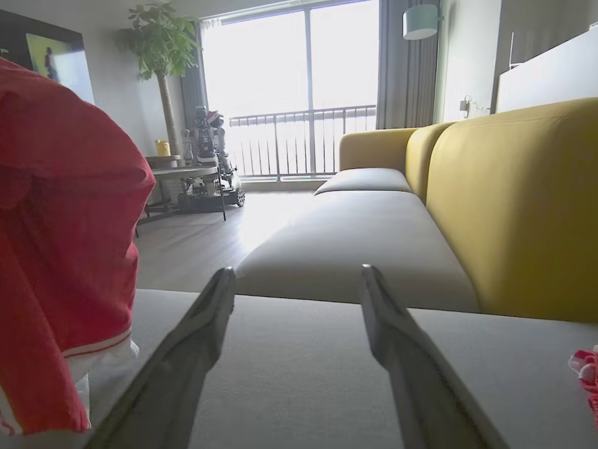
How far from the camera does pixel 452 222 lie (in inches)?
35.67

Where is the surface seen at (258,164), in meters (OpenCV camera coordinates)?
(-0.503, -0.758, 3.883)

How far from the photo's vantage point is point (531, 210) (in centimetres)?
49.9

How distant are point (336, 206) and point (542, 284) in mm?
817

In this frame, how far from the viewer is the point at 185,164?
2.945 m

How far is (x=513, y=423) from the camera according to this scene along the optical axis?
0.270m

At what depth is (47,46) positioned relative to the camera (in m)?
2.118

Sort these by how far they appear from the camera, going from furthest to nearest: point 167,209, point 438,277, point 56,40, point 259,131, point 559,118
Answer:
point 259,131 → point 167,209 → point 56,40 → point 438,277 → point 559,118

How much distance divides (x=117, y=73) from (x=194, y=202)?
1380 millimetres

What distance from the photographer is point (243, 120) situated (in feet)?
12.402

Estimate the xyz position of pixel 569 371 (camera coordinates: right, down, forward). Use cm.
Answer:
(29.4, 16.0, 33.1)

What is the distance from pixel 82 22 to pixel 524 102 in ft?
10.420

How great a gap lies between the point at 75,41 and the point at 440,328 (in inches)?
124.72

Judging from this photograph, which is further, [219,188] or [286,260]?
[219,188]

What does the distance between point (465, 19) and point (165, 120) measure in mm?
2874

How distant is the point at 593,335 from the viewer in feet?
1.325

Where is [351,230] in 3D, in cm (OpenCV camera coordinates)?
(16.0, 1.8, 95.2)

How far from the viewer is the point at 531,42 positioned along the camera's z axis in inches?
54.83

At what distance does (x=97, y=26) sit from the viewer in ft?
8.388

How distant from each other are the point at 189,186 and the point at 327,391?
9.999 feet

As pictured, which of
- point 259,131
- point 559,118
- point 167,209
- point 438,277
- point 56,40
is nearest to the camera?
point 559,118

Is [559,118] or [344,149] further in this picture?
[344,149]

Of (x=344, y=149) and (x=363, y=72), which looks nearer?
(x=344, y=149)
